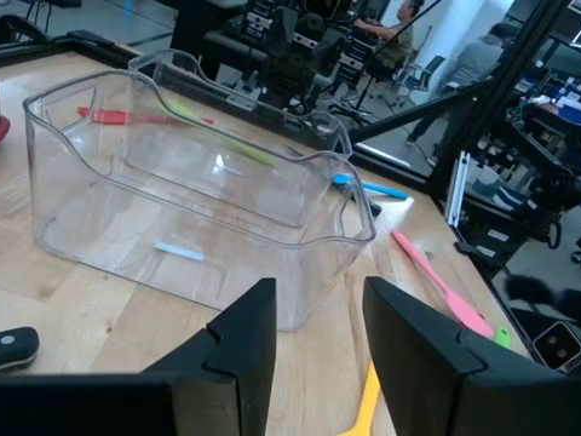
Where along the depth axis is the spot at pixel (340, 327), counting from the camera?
I'd say 352 mm.
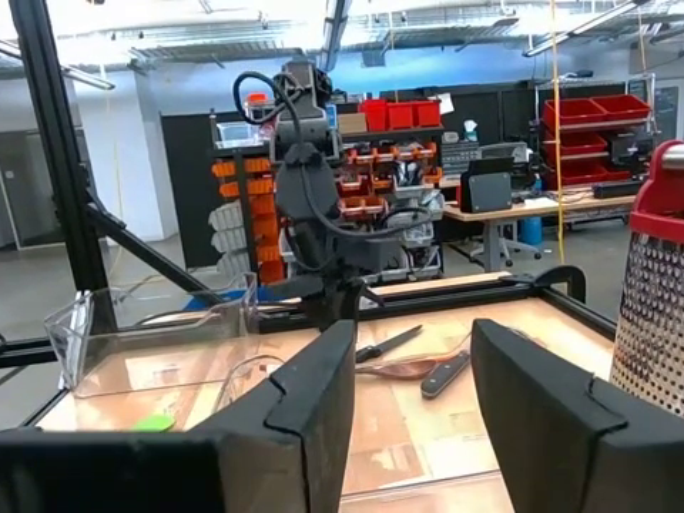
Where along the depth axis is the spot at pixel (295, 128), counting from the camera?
I'd say 514 mm.
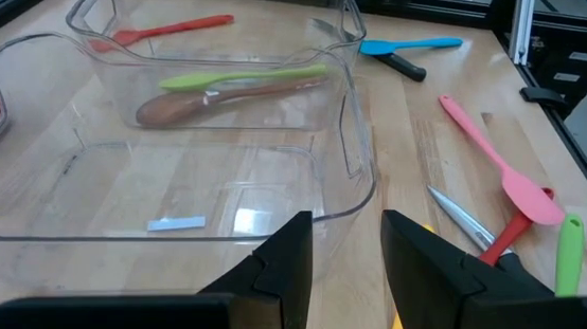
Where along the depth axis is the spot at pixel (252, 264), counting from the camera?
I'd say 70 mm.
